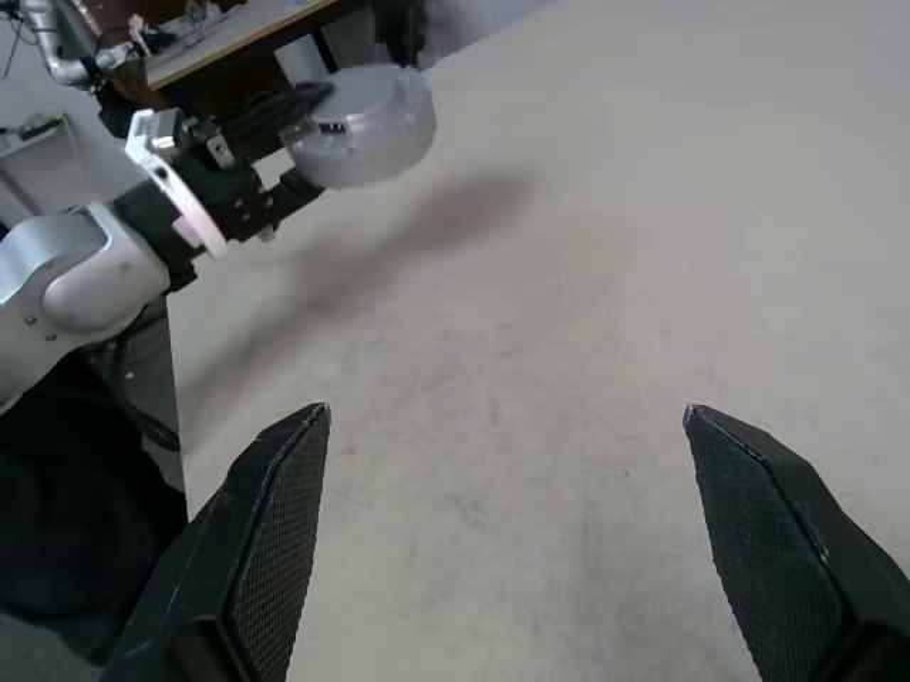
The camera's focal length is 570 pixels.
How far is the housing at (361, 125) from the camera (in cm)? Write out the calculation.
Physical size ≈ 7.9 cm
Opposite edges: (281, 139), (434, 114)
Apparent size = √((434 - 281)² + (139 - 114)²) = 155 px
Depth = focal length · physical size / apparent size = 570 · 7.9 / 155 = 29.1 cm
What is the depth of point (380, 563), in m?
0.215
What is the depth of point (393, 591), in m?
0.205
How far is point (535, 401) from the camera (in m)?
0.252
